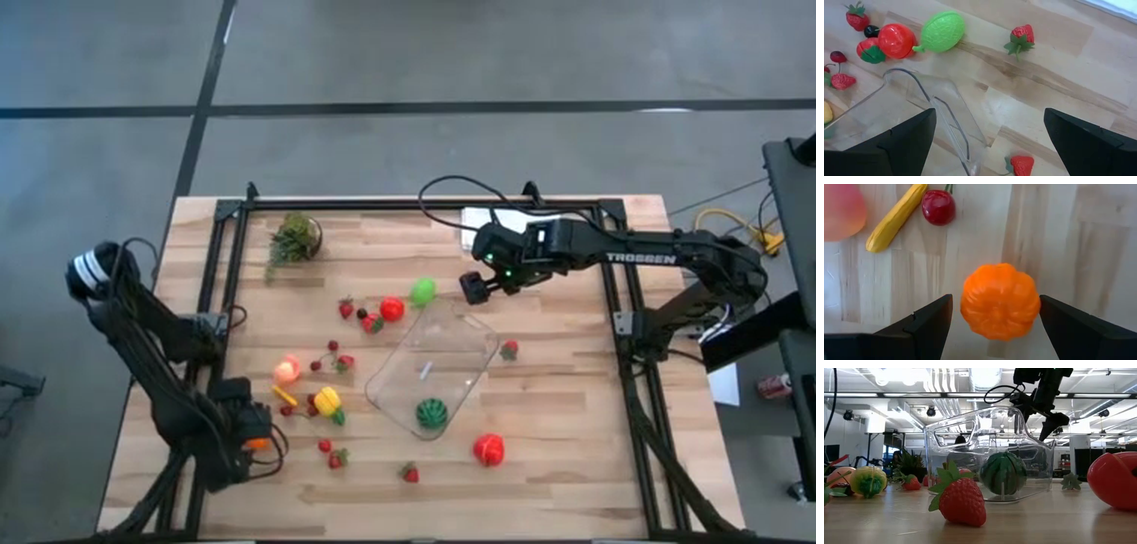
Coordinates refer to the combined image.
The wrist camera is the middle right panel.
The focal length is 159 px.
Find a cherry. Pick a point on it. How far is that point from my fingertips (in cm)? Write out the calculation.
Where the fingertips would meet: pixel (996, 301), depth ≈ 11.0 cm
Cherry: pixel (937, 207), depth ≈ 9.9 cm
Ahead = object depth − fingertip depth = 9.9 − 11.0 = -1.1 cm
Right of the fingertips ≈ -3.8 cm
Down from the fingertips ≈ -6.1 cm
Distance = √(ahead² + right² + down²) = √((-1.1)² + (-3.8)² + (-6.1)²) = 7.3 cm
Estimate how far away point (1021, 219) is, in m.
0.12
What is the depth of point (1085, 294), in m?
0.13
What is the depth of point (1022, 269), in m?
0.12
